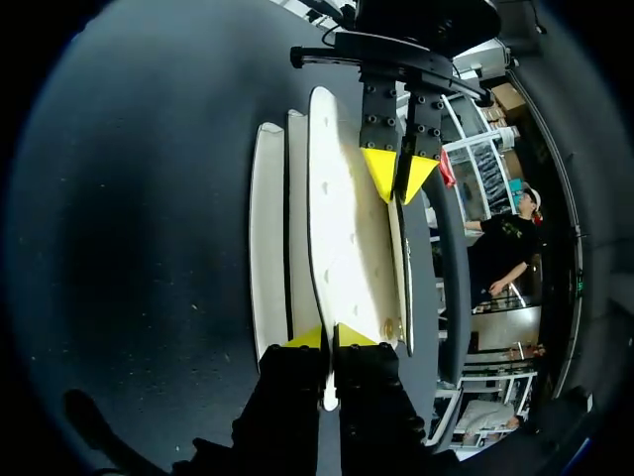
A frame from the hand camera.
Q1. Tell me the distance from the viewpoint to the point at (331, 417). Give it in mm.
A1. Its depth is about 153 millimetres.

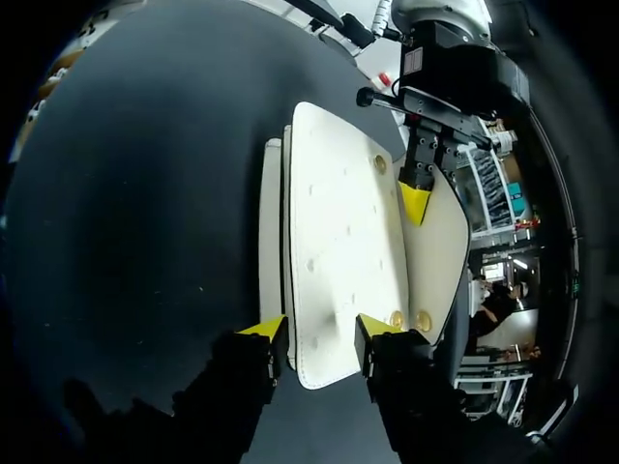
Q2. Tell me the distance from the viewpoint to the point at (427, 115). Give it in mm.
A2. Its depth is about 115 millimetres.

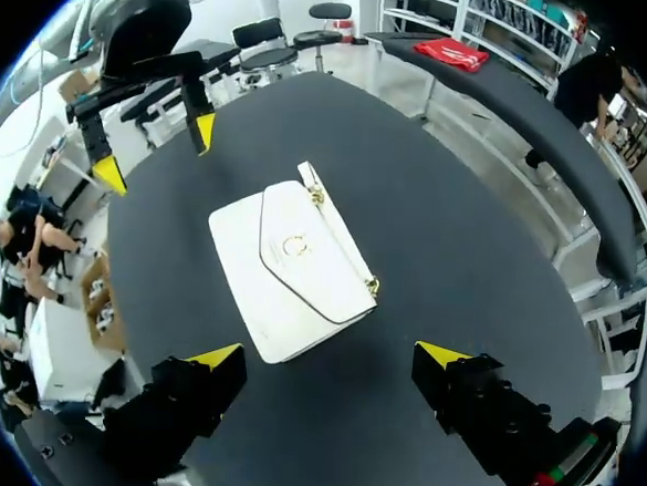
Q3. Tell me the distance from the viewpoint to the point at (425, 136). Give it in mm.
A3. Its depth is about 411 millimetres.

